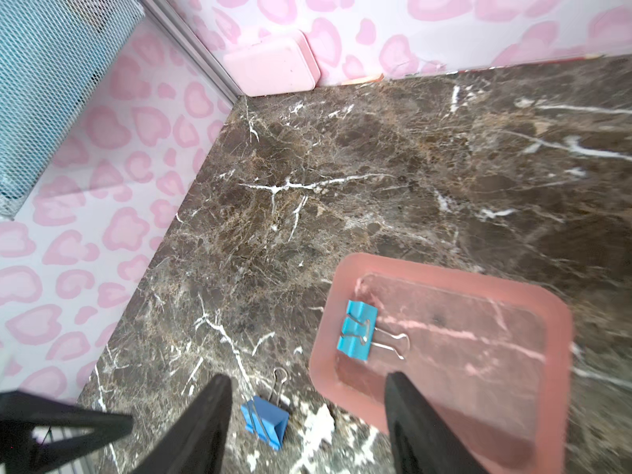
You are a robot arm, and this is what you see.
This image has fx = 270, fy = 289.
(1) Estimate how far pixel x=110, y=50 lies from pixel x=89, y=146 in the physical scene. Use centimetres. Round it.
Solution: 18
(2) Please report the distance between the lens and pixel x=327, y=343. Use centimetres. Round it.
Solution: 28
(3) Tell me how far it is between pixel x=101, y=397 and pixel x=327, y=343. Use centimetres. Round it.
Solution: 48
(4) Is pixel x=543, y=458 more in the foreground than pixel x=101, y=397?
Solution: yes
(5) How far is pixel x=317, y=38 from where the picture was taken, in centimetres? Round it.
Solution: 43
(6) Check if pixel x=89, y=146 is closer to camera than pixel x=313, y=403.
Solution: no
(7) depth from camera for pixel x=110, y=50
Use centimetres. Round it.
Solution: 37
